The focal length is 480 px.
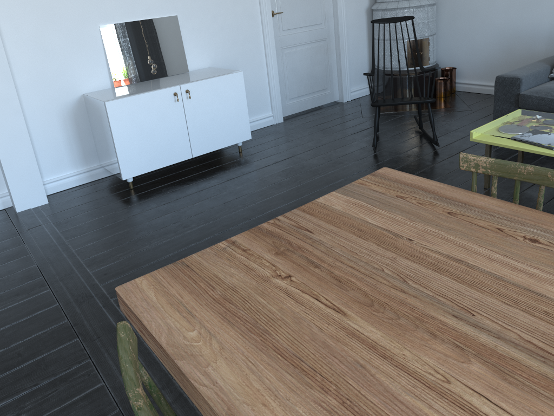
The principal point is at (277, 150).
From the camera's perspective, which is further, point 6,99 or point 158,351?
point 6,99

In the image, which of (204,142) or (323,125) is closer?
(204,142)

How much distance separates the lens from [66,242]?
3.01 m

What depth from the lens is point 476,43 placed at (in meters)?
5.28

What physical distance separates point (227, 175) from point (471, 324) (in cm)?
300

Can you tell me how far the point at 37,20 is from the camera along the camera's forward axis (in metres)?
3.57

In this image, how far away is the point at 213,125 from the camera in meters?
4.02

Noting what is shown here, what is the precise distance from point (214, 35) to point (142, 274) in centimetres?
261

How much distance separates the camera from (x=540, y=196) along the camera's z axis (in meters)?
1.37

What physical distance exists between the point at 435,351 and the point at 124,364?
554mm

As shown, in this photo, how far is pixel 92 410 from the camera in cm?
174

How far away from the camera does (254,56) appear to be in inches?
189

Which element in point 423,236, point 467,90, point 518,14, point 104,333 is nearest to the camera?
point 423,236

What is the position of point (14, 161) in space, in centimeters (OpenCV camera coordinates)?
(-191, 7, 348)

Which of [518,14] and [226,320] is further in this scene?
[518,14]

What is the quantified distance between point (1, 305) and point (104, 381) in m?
0.93

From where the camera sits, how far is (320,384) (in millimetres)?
836

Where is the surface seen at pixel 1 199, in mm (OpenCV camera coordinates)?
(-2110, 366, 3648)

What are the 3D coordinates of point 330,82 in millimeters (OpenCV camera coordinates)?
(631, -803, 5587)

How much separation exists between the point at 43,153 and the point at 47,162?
3.3 inches

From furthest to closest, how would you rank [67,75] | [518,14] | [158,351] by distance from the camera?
1. [518,14]
2. [67,75]
3. [158,351]

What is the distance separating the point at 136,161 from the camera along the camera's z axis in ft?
12.0

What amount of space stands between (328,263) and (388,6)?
4.60m
